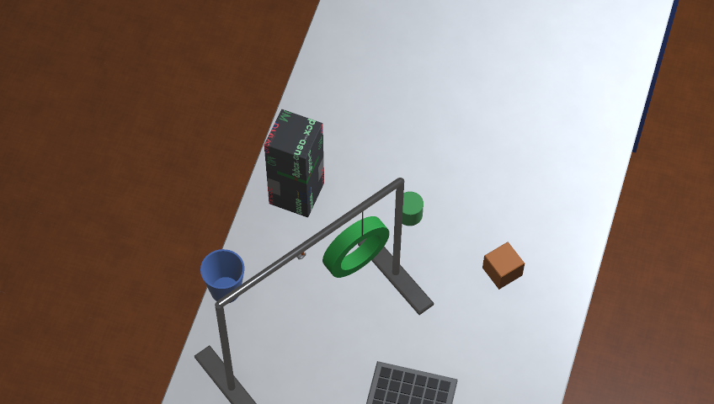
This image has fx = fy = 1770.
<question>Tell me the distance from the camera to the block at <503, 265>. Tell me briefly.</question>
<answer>The camera is 2.8 meters from the block at <503, 265>.</answer>
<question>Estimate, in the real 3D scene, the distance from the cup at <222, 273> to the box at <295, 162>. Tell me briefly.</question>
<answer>About 0.2 meters apart.</answer>
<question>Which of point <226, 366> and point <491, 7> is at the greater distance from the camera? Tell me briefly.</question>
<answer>It would be point <491, 7>.</answer>
